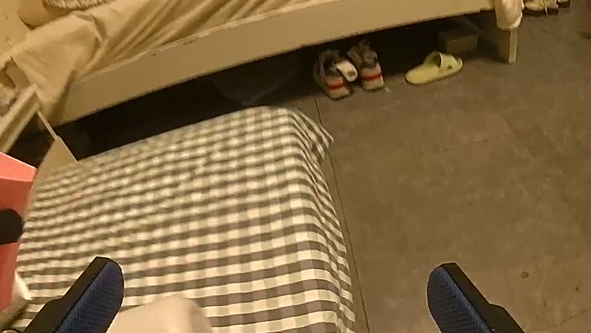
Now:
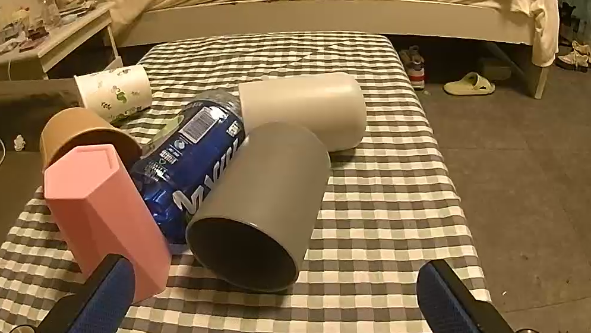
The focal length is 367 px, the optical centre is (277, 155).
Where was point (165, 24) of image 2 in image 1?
[93, 92]
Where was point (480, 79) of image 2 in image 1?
[444, 58]
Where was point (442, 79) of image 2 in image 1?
[402, 67]
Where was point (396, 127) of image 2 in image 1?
[278, 325]
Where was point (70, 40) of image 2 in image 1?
[2, 141]
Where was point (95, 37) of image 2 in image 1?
[28, 127]
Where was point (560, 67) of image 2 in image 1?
[528, 16]
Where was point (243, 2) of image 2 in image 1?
[163, 49]
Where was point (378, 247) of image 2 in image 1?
out of view
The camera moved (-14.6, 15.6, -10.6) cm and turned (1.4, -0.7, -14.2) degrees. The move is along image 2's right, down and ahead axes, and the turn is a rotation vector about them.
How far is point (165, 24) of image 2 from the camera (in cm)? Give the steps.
Same point in image 1: (93, 92)
Lens distortion: too large to triangulate
Depth by eye ≈ 131.4 cm
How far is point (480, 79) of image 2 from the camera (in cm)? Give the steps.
Same point in image 1: (444, 58)
Lens distortion: too large to triangulate
Depth by eye ≈ 137.2 cm
